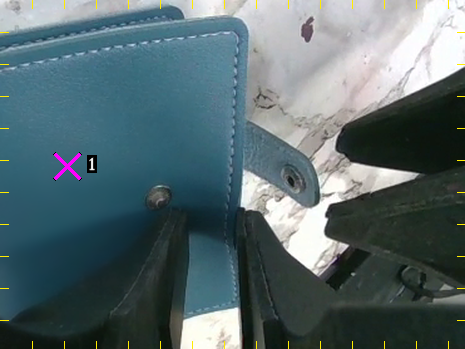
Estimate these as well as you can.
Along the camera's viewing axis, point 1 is 0.120 m out.
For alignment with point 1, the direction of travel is left.
